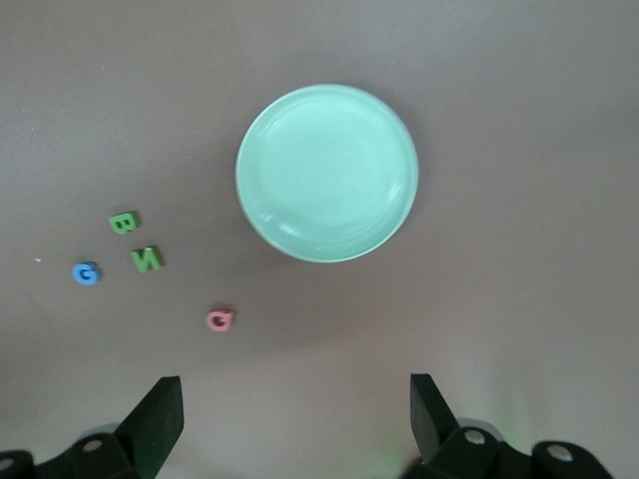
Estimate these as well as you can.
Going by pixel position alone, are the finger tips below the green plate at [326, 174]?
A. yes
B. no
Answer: A.
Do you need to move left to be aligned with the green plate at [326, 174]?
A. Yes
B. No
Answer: B.
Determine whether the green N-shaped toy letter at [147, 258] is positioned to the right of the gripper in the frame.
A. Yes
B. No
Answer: B.
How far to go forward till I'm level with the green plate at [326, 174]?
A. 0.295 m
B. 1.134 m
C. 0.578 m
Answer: A.
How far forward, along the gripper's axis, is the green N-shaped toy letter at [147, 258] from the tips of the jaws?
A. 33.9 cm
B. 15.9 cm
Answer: A.
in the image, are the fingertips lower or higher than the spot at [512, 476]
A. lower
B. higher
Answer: B.
